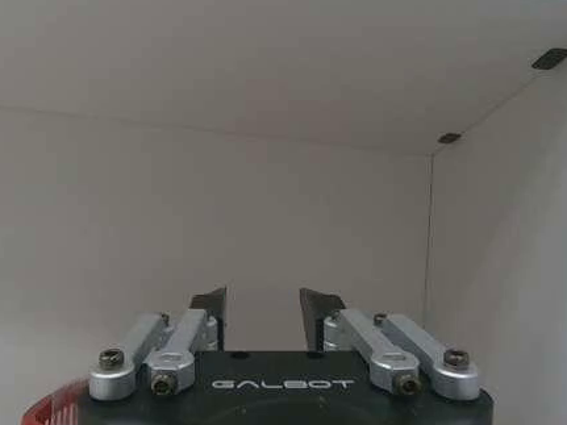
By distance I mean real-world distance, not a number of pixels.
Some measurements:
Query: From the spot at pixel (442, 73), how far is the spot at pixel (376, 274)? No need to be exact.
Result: Around 19 cm.
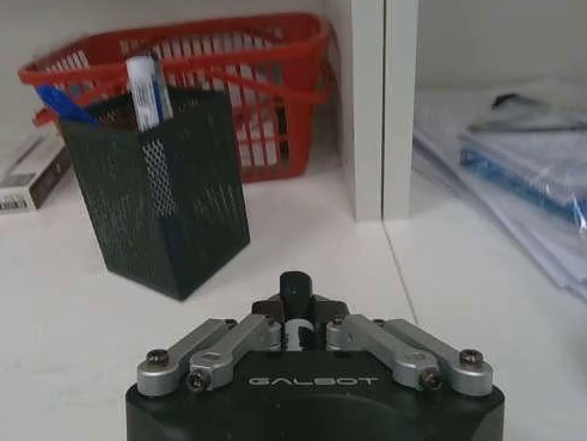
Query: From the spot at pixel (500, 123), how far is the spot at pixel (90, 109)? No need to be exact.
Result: Around 29 cm.
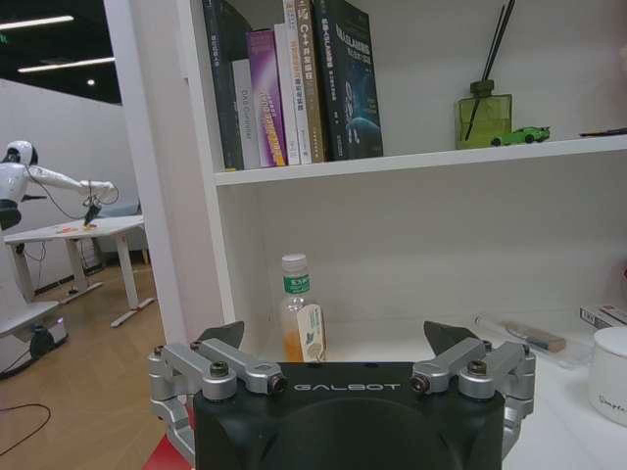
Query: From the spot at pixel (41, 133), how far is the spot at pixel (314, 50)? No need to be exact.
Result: Around 482 cm.
